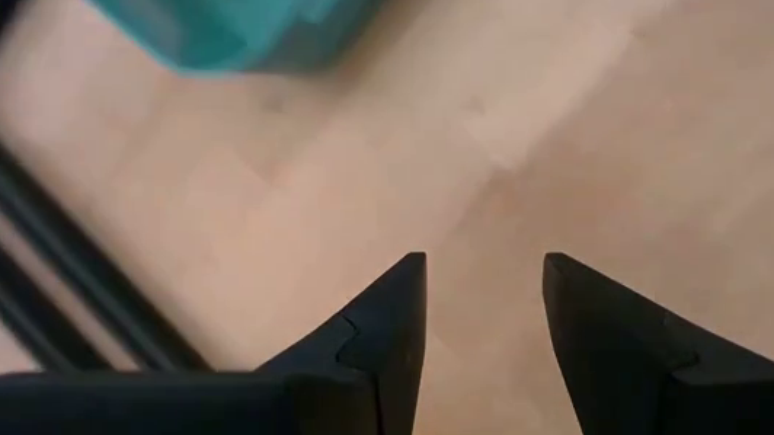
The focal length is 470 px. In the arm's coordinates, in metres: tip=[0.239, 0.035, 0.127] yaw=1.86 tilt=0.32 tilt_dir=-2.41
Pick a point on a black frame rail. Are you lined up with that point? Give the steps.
Black frame rail: at (56, 250)
Going straight down, the gripper lands at: (495, 218)
Error right in the picture ≈ -0.269 m
Error up in the picture ≈ -0.023 m
Picture right, in the arm's axes = (cos(yaw), sin(yaw)) = (cos(1.86), sin(1.86)) = (-0.285, 0.958)
Picture up, in the arm's axes = (-sin(yaw), cos(yaw)) = (-0.958, -0.285)
Move = error right · picture right + error up · picture up = -0.269 · (-0.285, 0.958) + (-0.023) · (-0.958, -0.285) = (0.099, -0.251) m
Target = tip + move = (0.239, 0.035) + (0.099, -0.251) = (0.338, -0.216) m
Length of the move = √(0.099² + (-0.251)²) = 0.270 m
Lined up (within 0.02 m)? 0.270 ≥ 0.02, so no
